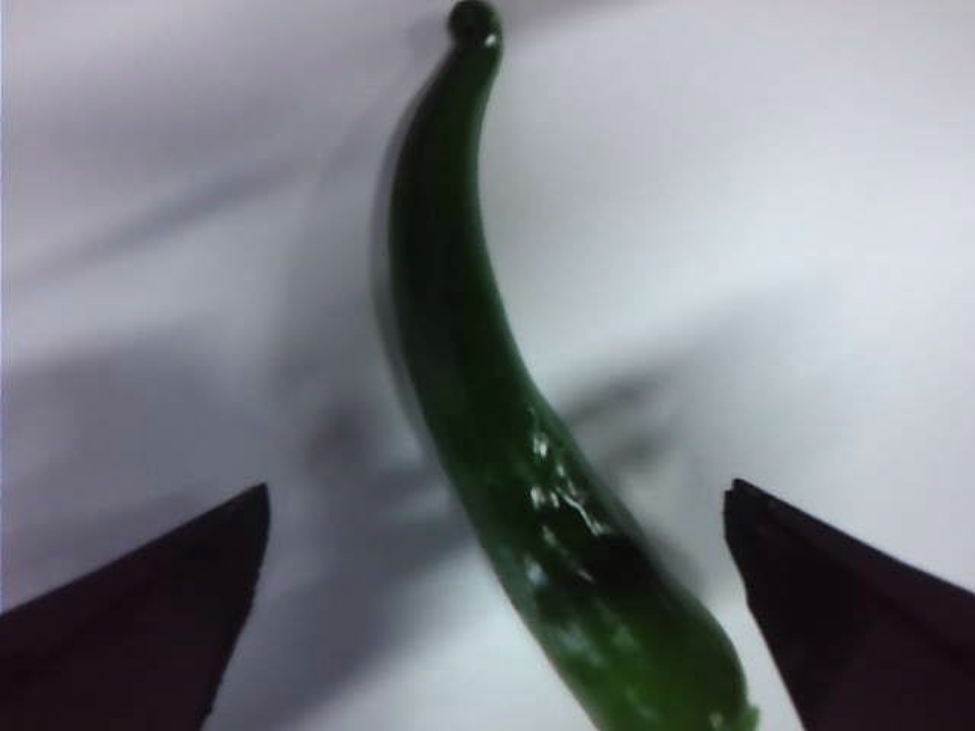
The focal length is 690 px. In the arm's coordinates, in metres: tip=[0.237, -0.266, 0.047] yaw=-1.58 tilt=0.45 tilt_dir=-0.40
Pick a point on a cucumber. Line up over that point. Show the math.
Cucumber: pixel (495, 413)
Where the gripper would land: (498, 506)
Gap right in the picture ≈ 0.000 m
Gap up in the picture ≈ 0.018 m
Picture right, in the arm's axes = (cos(yaw), sin(yaw)) = (cos(-1.58), sin(-1.58)) = (-0.009, -1.000)
Picture up, in the arm's axes = (-sin(yaw), cos(yaw)) = (1.000, -0.009)
Move = gap right × picture right + gap up × picture up = 0.000 × (-0.009, -1.000) + 0.018 × (1.000, -0.009) = (0.018, 0.000) m
Target = tip + move = (0.237, -0.266) + (0.018, 0.000) = (0.255, -0.266) m
Length of the move = √(0.018² + 0.000²) = 0.018 m
Lined up already (within 0.02 m)? 0.018 < 0.02, so yes
